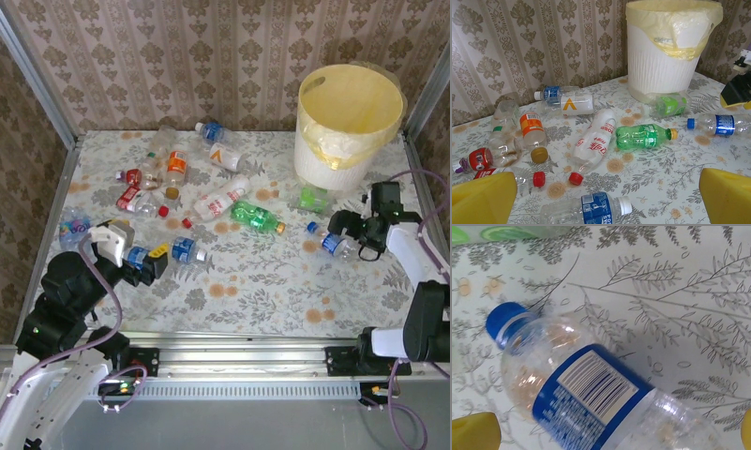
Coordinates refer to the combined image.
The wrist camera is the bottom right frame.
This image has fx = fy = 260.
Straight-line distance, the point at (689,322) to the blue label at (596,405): 7.8 cm.
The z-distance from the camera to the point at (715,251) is 14.6 cm.
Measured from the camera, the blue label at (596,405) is 11.9 cm away.
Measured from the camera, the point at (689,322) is 15.6 cm away.
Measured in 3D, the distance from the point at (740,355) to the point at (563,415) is 10.7 cm.
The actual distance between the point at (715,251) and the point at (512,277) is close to 14.4 cm.
